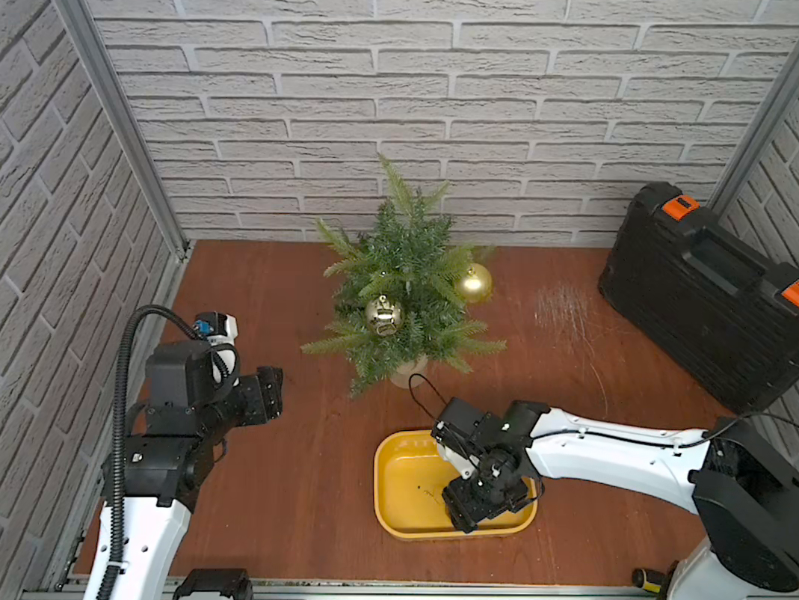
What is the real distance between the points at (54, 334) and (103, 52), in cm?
47.7
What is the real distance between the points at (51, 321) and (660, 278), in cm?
97.6
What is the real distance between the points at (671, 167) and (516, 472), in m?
0.802
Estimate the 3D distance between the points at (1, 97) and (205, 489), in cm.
63.8
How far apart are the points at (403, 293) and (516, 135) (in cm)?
44.2
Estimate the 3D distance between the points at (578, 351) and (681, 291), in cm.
22.0
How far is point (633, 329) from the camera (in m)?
1.086
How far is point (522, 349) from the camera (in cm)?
106.0
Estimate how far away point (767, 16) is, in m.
0.878
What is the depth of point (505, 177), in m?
1.135
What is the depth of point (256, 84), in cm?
97.2
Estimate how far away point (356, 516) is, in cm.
85.7
